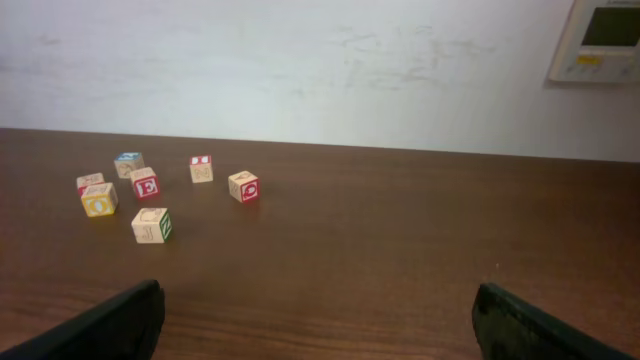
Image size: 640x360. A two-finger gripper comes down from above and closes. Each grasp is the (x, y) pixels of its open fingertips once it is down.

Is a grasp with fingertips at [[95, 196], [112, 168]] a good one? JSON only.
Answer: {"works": false, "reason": "finger_hits_object"}

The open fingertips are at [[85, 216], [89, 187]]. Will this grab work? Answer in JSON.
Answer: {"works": true}

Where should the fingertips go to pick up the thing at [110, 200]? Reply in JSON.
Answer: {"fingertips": [[73, 206], [124, 192]]}

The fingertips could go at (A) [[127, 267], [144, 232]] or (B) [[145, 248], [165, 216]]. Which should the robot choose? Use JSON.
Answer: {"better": "B", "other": "finger_hits_object"}

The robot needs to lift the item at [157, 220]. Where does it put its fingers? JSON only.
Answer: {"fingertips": [[130, 231], [177, 231]]}

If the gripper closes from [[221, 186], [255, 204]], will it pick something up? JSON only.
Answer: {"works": true}

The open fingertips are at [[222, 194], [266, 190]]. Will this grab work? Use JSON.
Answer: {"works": true}

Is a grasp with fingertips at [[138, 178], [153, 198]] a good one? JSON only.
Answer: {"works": true}

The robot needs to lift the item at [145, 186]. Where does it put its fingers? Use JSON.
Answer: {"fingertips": [[125, 193], [164, 182]]}

